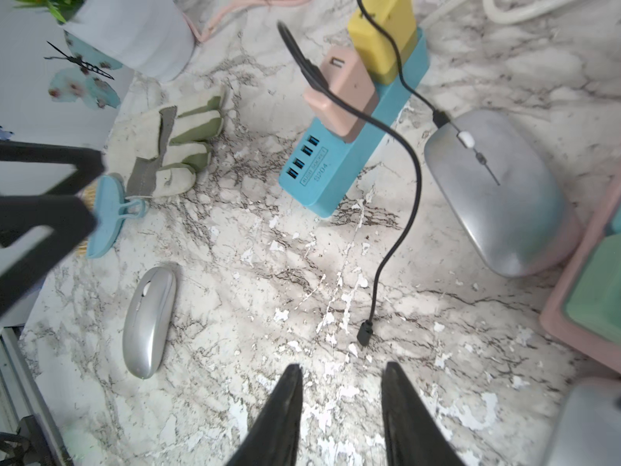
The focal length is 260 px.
Checking: how far is the surface at (102, 203) from my camera right now? Use cm. Roughly is fine. -> 43 cm.
Tell me how far into the scene the surface at (374, 166) sits, measured from the camera. Use cm. Roughly is fine. -> 22 cm.
Which of the surface at (431, 251) and the surface at (290, 282) is the camera farther from? -> The surface at (290, 282).
How far does the camera sit from the surface at (137, 337)? Use cm. Roughly is fine. -> 29 cm.
Distance of the surface at (309, 420) from the lens? Use cm. Roughly is fine. -> 20 cm.
distance from camera to the surface at (447, 197)? Use cm. Roughly is fine. -> 17 cm.
